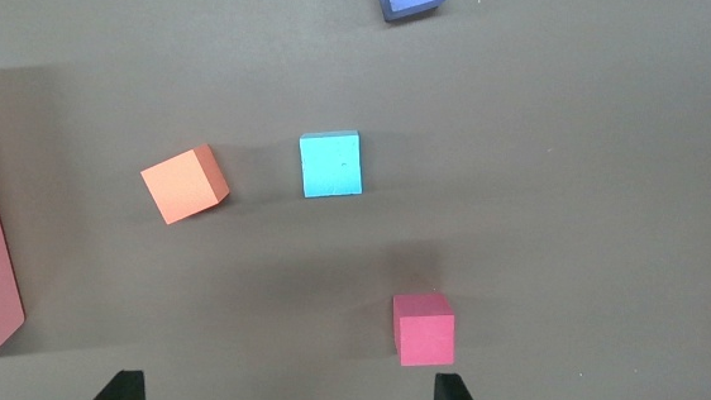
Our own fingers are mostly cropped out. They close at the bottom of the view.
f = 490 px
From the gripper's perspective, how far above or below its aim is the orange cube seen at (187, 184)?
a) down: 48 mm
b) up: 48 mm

b

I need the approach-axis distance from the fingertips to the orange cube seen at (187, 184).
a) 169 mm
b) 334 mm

b

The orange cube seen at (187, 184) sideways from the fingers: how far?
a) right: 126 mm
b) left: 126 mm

b

